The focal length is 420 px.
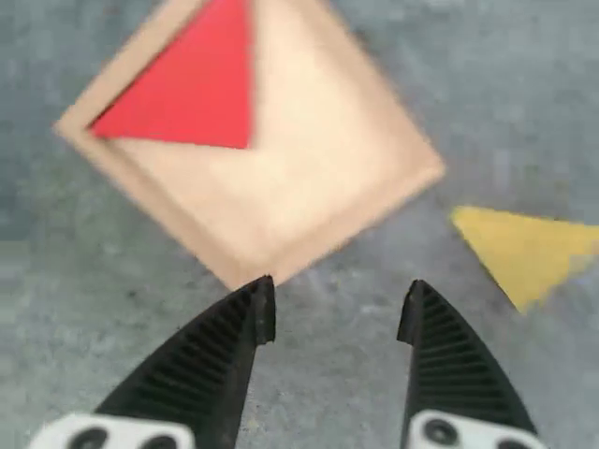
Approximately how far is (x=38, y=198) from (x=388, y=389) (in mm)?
223

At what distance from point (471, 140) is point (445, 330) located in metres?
0.119

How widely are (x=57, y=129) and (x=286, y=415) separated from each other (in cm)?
21.4

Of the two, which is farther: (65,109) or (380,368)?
(380,368)

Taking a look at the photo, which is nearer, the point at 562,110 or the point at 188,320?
the point at 562,110

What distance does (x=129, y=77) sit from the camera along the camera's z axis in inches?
6.63

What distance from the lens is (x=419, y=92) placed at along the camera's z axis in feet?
0.606

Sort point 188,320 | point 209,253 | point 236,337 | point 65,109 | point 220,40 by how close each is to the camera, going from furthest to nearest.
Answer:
point 188,320, point 209,253, point 65,109, point 220,40, point 236,337

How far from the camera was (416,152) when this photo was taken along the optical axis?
189mm

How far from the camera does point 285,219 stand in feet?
0.694

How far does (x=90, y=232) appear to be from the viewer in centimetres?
21.2

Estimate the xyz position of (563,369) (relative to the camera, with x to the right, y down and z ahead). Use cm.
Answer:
(15.6, 8.8, 25.9)

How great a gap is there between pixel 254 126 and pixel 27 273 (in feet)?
0.482

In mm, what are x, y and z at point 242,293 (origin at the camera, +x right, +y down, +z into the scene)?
(-18, 19, 118)

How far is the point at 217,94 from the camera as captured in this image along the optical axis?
0.174 metres

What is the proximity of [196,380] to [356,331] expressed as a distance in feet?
0.550

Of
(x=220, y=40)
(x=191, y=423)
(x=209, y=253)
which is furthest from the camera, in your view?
(x=209, y=253)

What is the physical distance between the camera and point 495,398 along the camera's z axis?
84 millimetres

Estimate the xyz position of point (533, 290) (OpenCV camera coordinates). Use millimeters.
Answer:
(118, 34, 221)

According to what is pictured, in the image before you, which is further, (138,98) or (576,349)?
(576,349)

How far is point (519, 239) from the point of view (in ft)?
0.679

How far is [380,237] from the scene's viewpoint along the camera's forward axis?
217mm

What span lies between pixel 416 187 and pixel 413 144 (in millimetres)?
20
